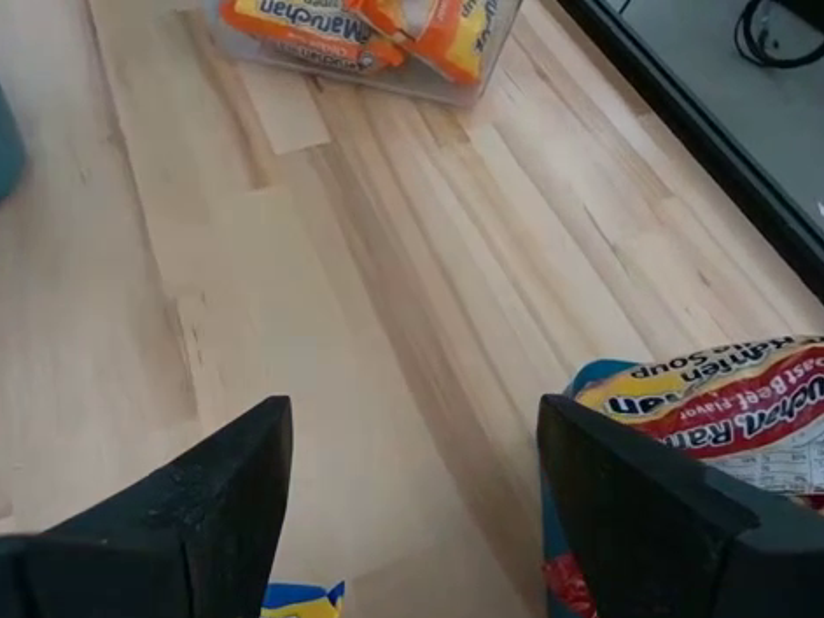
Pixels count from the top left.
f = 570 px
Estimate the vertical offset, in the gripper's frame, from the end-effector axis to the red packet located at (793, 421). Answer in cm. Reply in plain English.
You'd move 3.9 cm down.
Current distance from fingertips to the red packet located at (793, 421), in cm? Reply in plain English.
About 14.6 cm.
